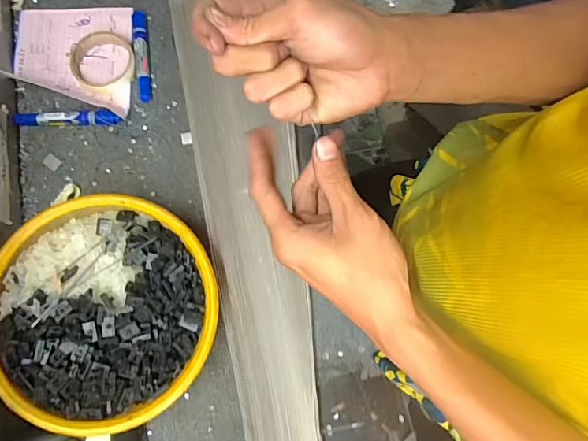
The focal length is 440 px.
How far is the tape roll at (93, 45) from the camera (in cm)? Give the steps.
Opposite edges: (69, 60), (134, 60)
True size parallel to the image plane ≈ 8.8 cm
Size in pixels = 134 - 69 = 65 px
Distance from the camera = focal length · true size / size in pixels = 440 · 8.8 / 65 = 59.6 cm
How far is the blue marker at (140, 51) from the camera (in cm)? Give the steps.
Opposite edges: (139, 10), (145, 103)
True size parallel to the image plane ≈ 12.7 cm
Size in pixels = √((145 - 139)² + (103 - 10)²) = 93 px
Distance from the camera = focal length · true size / size in pixels = 440 · 12.7 / 93 = 60.1 cm
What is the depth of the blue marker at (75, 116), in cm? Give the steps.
Opposite edges: (14, 118), (121, 117)
True size parallel to the image plane ≈ 14.3 cm
Size in pixels = √((121 - 14)² + (118 - 117)²) = 107 px
Distance from the camera = focal length · true size / size in pixels = 440 · 14.3 / 107 = 58.8 cm
